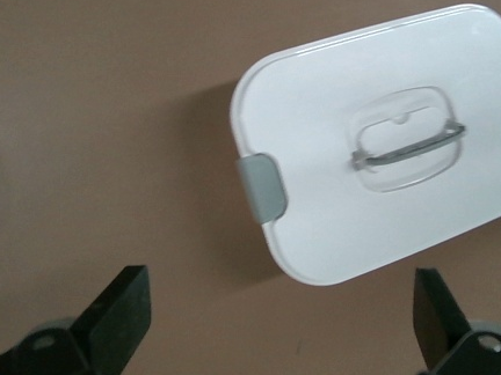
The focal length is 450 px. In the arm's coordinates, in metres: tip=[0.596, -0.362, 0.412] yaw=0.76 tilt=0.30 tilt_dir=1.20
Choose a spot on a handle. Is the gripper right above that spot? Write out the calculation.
Handle: pixel (451, 133)
Going straight down, the gripper lands at: (214, 184)
Offset right in the image ≈ 0.238 m
Offset up in the image ≈ 0.058 m
Image right, in the arm's axes = (cos(yaw), sin(yaw)) = (cos(0.76), sin(0.76)) = (0.725, 0.689)
Image up, in the arm's axes = (-sin(yaw), cos(yaw)) = (-0.689, 0.725)
Move = offset right · image right + offset up · image up = 0.238 · (0.725, 0.689) + 0.058 · (-0.689, 0.725) = (0.133, 0.206) m
New position = tip + move = (0.596, -0.362) + (0.133, 0.206) = (0.729, -0.156) m
Length of the move = √(0.133² + 0.206²) = 0.245 m
Lined up (within 0.02 m)? 0.245 ≥ 0.02, so no
